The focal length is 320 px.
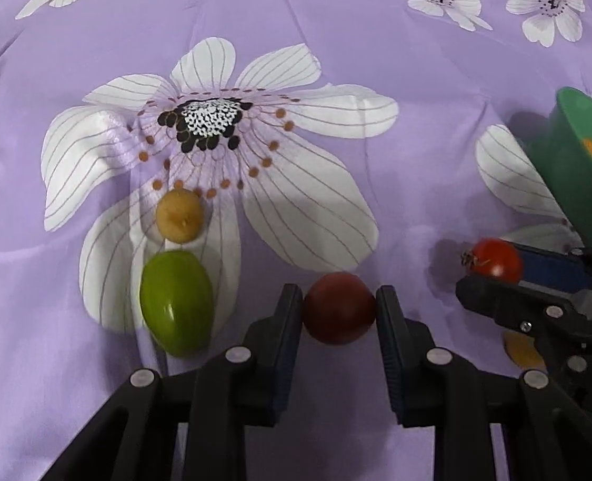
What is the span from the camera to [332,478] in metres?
0.117

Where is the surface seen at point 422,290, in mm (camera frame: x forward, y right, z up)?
(168, 69, -29)

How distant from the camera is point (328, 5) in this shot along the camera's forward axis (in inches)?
12.10

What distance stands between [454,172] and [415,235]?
61 mm

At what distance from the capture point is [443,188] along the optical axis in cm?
19.9

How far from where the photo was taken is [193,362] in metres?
0.134

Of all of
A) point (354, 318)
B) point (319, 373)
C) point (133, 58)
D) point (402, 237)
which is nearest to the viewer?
point (354, 318)

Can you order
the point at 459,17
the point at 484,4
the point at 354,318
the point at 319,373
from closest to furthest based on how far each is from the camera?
the point at 354,318
the point at 319,373
the point at 459,17
the point at 484,4

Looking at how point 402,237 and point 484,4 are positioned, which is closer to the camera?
point 402,237

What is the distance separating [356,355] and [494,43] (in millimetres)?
502

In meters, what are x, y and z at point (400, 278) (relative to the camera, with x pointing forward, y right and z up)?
(0.170, 0.057, -0.022)

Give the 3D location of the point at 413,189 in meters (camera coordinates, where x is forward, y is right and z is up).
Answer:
(0.198, 0.076, 0.033)

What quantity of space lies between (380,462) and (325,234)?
0.123 meters

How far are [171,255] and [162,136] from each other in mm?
71

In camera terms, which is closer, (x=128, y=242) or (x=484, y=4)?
(x=128, y=242)

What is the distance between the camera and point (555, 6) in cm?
37.7

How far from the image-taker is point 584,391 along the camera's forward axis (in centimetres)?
5.6

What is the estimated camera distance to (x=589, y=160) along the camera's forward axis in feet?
0.451

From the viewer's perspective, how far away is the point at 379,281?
0.168 meters

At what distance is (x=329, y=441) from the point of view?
0.413 feet

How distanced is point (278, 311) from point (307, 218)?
85 millimetres

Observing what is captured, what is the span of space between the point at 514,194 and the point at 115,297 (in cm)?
24.5

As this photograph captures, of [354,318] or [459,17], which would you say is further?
[459,17]
